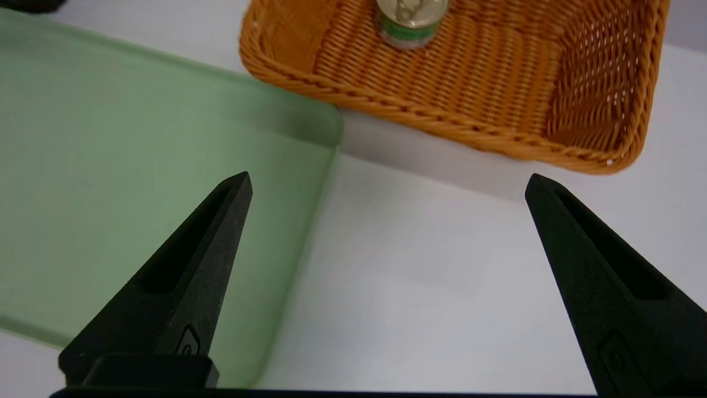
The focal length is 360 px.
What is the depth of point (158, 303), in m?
0.07
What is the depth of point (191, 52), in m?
0.35
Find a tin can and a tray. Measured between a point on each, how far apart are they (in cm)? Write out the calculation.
Tin can: pixel (409, 18), depth ≈ 30.9 cm
Tray: pixel (528, 82), depth ≈ 34.6 cm
Difference across the image ≈ 12.9 cm
Depth difference = 34.6 - 30.9 = 3.7 cm
Straight-line distance = √(difference across the image² + depth difference²) = √(12.9² + 3.7²) = 13.4 cm
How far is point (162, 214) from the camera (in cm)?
31.8
